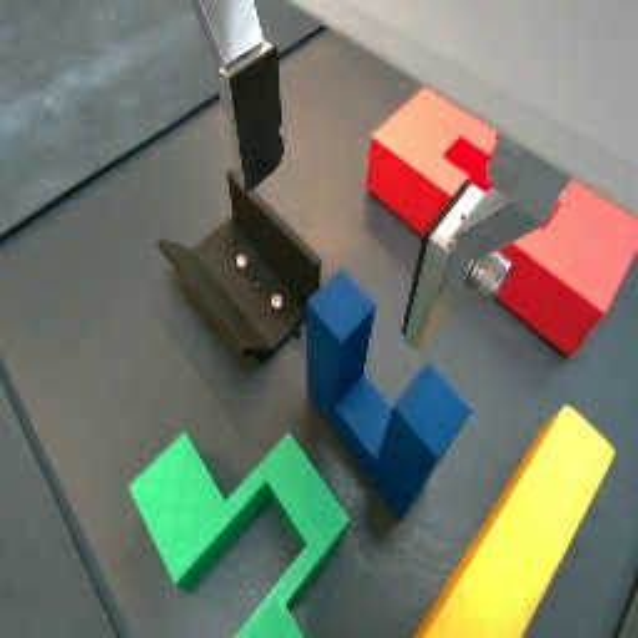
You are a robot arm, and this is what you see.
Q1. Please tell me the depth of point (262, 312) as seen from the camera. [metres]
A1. 0.346 metres

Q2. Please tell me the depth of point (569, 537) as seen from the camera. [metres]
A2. 0.237 metres

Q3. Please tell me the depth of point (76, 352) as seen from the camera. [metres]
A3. 0.336 metres

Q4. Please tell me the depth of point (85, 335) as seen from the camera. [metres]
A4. 0.343 metres

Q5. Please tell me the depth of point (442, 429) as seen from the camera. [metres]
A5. 0.201 metres

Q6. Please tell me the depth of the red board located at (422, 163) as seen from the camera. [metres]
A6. 0.361 metres

